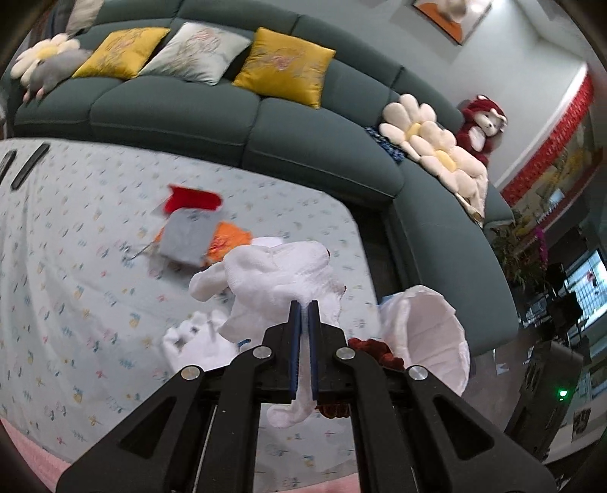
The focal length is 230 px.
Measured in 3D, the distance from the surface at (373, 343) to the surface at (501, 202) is 169.1 cm.
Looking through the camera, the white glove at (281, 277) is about 13.2 cm away.
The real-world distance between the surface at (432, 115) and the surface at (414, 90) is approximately 20.7 cm.
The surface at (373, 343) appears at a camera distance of 17.6 cm.
